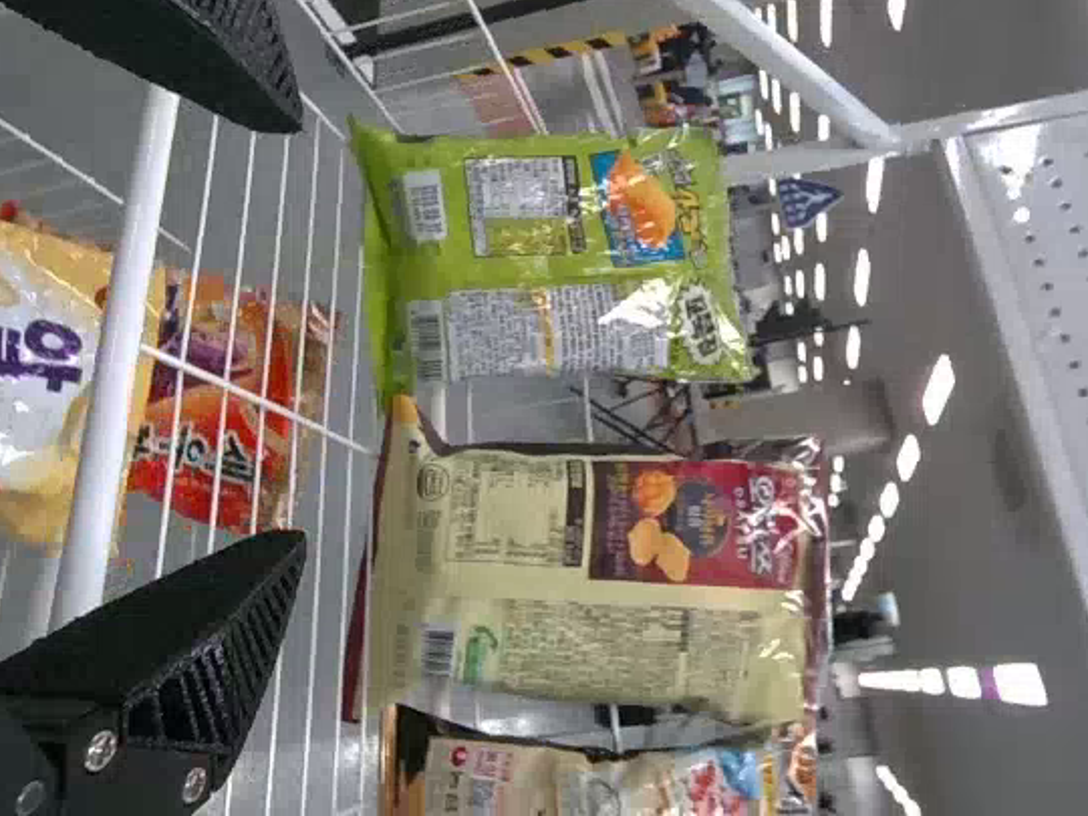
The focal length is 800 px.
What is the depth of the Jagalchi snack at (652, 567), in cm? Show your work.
Real span ≈ 23.3 cm
Edges: (378, 552), (825, 577)
Span in the image = √((825 - 378)² + (577 - 552)²) = 448 px
Depth = focal length · real span / span in the image = 800 · 23.3 / 448 = 41.6 cm
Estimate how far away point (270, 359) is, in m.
0.53
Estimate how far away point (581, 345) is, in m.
0.45
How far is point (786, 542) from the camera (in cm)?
41.9
